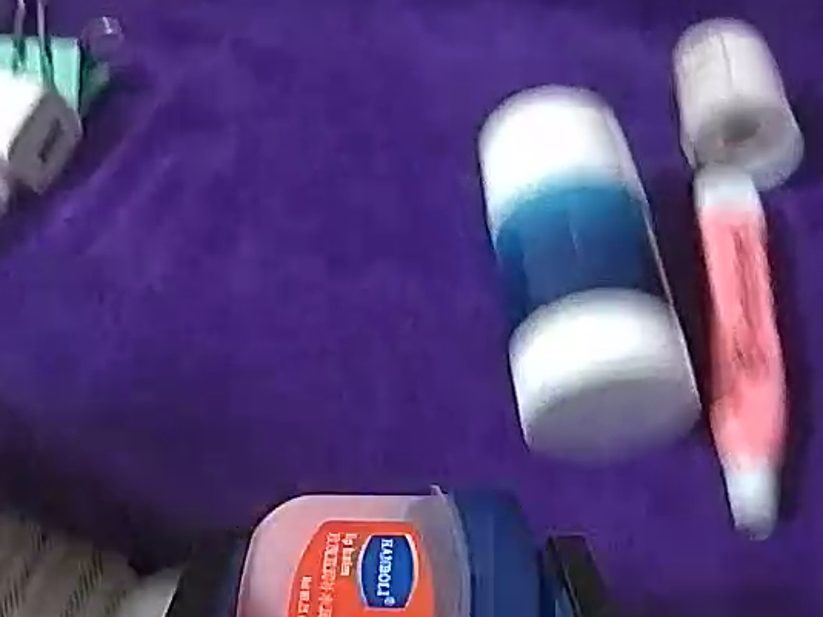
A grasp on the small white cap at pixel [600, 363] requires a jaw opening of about 0.034 m.
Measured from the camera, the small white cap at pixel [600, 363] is 0.174 m away.
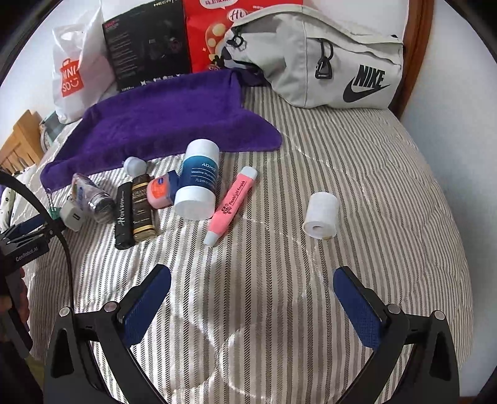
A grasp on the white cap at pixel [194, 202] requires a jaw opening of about 0.034 m.
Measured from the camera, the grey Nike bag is 0.200 m away.
